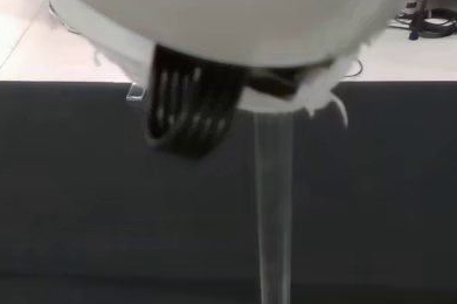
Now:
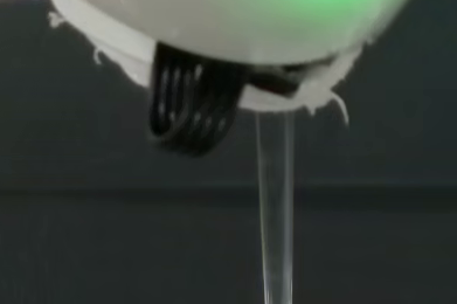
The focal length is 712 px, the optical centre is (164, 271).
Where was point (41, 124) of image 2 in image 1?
[50, 208]
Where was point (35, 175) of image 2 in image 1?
[45, 259]
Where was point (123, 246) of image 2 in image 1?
out of view
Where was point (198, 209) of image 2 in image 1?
[195, 298]
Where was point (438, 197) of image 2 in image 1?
[411, 296]
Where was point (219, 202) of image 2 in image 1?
[214, 292]
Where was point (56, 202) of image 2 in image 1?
[65, 286]
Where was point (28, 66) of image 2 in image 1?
[37, 150]
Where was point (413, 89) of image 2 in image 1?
[389, 192]
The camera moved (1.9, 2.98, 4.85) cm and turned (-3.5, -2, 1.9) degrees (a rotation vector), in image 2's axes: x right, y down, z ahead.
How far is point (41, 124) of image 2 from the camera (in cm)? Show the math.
Match in image 1: (50, 208)
Lens distortion: small
Corrected for the turn = (50, 208) rotated by (3.5, 2, -1.9) degrees = (72, 168)
Disparity in y = 168 - 124 = 44 px
Pixels from centre = 168 - 271 = -103 px
Depth = (focal length * move down - pixels from centre * move ahead) / disparity = (712 * 2.98 - (-103) * 4.85) / 44 = (2121.76 - (-499.55)) / 44 = 2621.31 / 44 = 59.6 cm
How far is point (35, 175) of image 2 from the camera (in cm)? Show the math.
Match in image 1: (45, 259)
Lens distortion: small
Corrected for the turn = (45, 259) rotated by (3.5, 2, -1.9) degrees = (69, 219)
Disparity in y = 219 - 175 = 44 px
Pixels from centre = 219 - 271 = -52 px
Depth = (focal length * move down - pixels from centre * move ahead) / disparity = (712 * 2.98 - (-52) * 4.85) / 44 = (2121.76 - (-252.2)) / 44 = 2373.96 / 44 = 54.0 cm
